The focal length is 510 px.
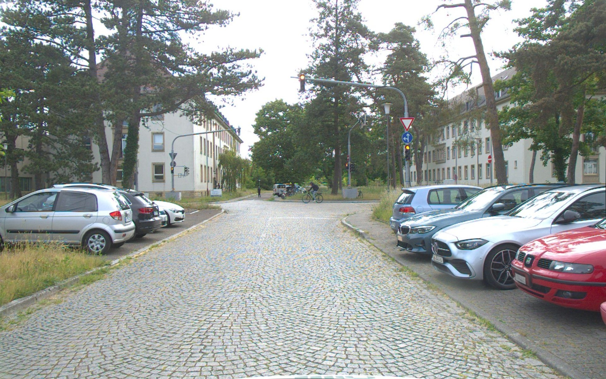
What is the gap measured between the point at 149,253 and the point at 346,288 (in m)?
7.22

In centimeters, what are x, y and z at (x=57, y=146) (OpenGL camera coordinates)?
(-2935, 444, -5970)

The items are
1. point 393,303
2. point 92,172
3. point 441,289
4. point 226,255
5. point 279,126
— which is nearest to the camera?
point 393,303

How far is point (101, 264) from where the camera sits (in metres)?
10.4

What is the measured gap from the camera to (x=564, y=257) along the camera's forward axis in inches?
226

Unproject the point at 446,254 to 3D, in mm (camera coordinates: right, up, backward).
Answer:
(2230, -1039, -8208)

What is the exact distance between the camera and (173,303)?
6.72m

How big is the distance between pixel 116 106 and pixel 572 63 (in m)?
23.0

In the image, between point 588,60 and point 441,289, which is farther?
point 588,60

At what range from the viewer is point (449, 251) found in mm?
8135

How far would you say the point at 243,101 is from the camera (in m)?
34.2

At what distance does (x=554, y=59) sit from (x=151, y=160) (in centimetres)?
5278

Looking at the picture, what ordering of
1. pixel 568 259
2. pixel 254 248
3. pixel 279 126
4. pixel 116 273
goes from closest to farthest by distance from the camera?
pixel 568 259 → pixel 116 273 → pixel 254 248 → pixel 279 126

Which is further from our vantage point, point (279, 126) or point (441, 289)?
point (279, 126)

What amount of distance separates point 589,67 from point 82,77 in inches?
1064

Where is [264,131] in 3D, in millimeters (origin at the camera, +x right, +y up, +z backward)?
(-6280, 7569, -73949)

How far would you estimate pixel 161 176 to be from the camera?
208 ft

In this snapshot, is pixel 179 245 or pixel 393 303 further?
pixel 179 245

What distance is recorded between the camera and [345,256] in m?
11.3

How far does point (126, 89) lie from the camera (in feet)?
94.7

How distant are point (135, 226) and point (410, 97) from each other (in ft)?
126

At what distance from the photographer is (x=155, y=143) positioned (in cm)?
6060

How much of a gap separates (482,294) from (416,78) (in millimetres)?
47978
